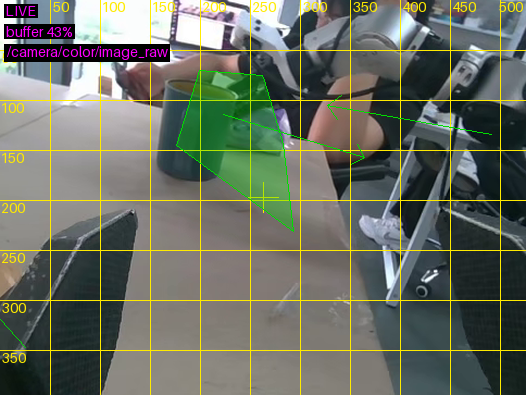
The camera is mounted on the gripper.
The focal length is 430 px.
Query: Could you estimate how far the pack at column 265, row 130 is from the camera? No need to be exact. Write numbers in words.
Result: fifty-nine centimetres
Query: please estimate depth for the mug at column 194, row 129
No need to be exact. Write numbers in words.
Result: forty-three centimetres
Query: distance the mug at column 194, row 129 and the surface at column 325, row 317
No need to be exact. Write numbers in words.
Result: twenty-three centimetres
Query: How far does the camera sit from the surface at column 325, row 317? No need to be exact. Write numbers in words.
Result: thirty centimetres
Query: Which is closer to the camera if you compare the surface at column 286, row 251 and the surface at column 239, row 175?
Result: the surface at column 286, row 251
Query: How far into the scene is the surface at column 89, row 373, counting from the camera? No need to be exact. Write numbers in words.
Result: seven centimetres
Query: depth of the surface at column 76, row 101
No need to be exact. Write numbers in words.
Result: sixty-two centimetres
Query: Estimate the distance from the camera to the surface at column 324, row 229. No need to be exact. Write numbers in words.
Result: forty-three centimetres
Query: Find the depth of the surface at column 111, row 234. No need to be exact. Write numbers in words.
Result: eight centimetres
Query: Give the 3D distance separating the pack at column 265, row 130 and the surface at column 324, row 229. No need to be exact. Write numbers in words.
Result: twenty-one centimetres
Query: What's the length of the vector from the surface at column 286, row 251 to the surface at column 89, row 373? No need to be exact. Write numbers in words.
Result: thirty-one centimetres
